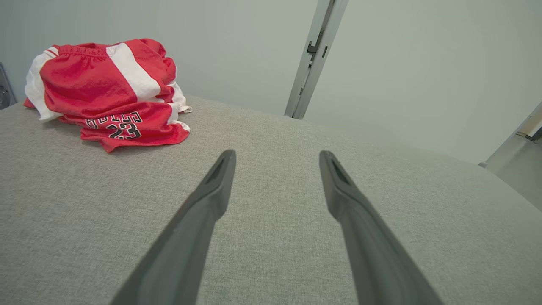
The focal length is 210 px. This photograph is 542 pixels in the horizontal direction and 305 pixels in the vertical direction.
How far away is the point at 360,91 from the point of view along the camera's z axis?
731 millimetres

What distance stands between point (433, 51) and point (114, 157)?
0.900m

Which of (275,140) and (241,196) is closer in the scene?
(241,196)

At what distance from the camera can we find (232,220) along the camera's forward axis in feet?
0.696

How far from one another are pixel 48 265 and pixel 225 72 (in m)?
0.626

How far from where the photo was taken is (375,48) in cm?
65.3

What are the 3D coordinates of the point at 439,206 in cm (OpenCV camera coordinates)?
(26.3, 9.5, 31.5)

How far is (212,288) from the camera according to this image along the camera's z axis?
0.163 meters

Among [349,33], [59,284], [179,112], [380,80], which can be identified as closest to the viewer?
[59,284]

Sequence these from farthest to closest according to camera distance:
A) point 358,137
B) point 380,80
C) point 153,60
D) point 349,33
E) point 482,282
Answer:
1. point 380,80
2. point 349,33
3. point 358,137
4. point 153,60
5. point 482,282

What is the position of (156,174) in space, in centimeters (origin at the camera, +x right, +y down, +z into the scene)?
(-13.0, 3.3, 23.3)

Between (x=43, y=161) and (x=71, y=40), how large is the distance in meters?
0.623

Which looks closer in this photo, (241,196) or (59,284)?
(59,284)

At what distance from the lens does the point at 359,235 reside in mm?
65

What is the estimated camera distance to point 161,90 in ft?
0.951

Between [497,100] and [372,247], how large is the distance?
1.134 m

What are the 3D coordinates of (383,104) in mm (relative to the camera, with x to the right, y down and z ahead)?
(418, -153, 762)

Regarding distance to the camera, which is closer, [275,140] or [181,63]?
[275,140]

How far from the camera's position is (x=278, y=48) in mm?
641

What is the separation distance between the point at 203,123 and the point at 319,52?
19.16 inches

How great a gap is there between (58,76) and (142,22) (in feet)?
1.470

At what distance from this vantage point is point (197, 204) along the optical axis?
0.233 ft

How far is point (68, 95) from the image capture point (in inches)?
9.59
